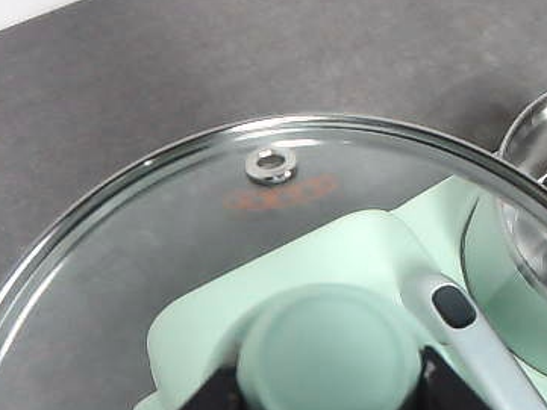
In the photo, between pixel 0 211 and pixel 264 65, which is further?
pixel 264 65

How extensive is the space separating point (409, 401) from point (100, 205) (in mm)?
93

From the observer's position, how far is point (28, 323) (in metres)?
0.157

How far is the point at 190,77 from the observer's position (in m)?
0.554

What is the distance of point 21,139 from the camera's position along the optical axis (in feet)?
1.751

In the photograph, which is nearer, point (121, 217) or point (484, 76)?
point (121, 217)

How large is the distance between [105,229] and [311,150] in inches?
2.16

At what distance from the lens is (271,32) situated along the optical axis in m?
0.572

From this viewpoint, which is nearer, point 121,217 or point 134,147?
point 121,217

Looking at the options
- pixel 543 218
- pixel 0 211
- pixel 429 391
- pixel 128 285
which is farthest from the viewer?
pixel 0 211

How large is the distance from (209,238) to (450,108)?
0.225 m

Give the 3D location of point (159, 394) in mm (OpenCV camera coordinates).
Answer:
(-59, 98, 363)

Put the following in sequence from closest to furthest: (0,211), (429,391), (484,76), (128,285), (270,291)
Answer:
(429,391), (270,291), (128,285), (0,211), (484,76)

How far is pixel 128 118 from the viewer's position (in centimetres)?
53.9

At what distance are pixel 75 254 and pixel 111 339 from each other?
30.5 centimetres

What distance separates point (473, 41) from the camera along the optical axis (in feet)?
1.838

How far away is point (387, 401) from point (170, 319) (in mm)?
286

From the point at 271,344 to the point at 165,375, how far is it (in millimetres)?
269

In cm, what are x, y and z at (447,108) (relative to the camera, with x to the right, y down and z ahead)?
(13.7, -7.6, 53.1)

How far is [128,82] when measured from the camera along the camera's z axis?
1.821 feet

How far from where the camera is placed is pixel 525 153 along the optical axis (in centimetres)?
35.6

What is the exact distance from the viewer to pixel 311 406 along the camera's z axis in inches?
3.98

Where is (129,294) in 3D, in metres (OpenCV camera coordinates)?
(-0.090, 0.056, 0.441)
